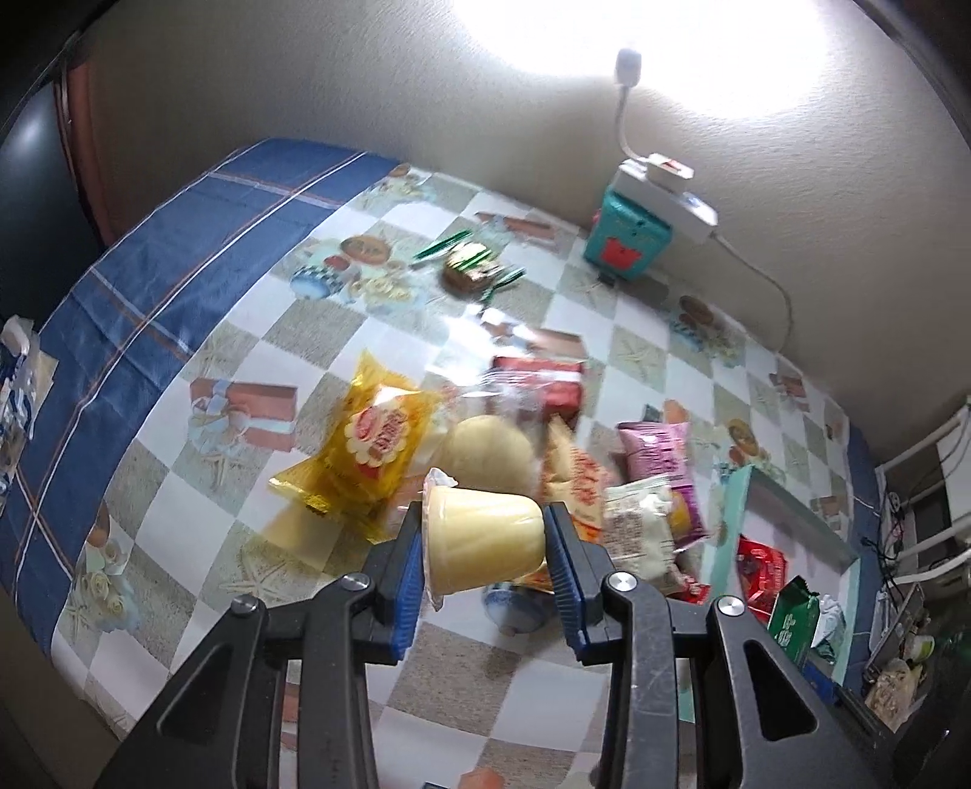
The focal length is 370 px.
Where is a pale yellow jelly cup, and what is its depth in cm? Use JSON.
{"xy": [483, 538], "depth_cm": 10.4}
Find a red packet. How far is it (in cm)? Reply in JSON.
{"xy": [760, 565], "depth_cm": 22.1}
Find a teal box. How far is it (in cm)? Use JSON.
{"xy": [629, 237], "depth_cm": 33.8}
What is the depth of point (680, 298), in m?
0.408
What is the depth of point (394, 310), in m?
0.293
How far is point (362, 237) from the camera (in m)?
0.325
